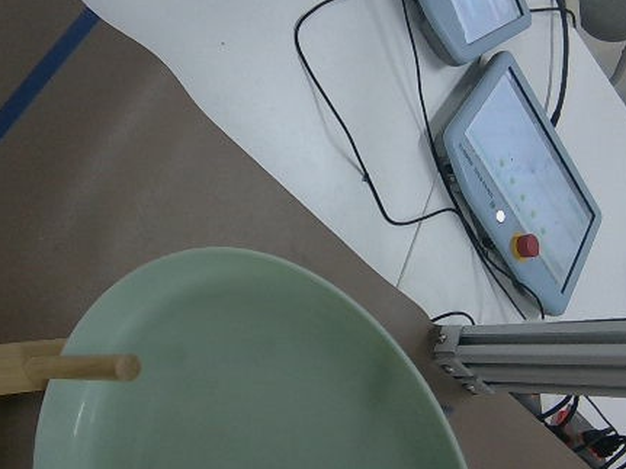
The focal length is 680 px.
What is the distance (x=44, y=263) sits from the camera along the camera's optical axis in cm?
36.7

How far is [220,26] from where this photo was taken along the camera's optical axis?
596mm

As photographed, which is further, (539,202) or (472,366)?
(539,202)

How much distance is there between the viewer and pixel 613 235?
1063 millimetres

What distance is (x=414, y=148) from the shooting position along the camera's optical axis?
760 mm

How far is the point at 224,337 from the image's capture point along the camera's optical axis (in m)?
0.25

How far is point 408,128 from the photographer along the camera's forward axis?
759 mm

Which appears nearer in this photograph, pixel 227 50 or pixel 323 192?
pixel 227 50

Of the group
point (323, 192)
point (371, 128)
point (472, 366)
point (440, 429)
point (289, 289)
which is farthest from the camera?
point (371, 128)

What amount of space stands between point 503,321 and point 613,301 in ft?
0.98

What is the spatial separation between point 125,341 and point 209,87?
1.168ft

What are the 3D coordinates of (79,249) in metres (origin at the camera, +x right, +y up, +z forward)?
(-0.133, -0.008, 0.381)

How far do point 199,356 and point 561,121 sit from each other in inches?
34.43

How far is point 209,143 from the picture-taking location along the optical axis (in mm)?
451

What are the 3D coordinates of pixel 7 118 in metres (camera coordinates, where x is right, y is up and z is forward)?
(-0.167, 0.063, 0.364)

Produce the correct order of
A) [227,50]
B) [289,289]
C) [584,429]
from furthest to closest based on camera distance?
[584,429] → [227,50] → [289,289]

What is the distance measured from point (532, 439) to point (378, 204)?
10.70 inches

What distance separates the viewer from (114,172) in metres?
0.40

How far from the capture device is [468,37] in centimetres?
81.6

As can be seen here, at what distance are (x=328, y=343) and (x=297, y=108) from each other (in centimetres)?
44.7

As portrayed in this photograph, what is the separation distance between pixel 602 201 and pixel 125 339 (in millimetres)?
950

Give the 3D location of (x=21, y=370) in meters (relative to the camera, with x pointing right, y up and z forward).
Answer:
(-0.113, -0.053, 0.262)

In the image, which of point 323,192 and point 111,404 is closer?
point 111,404
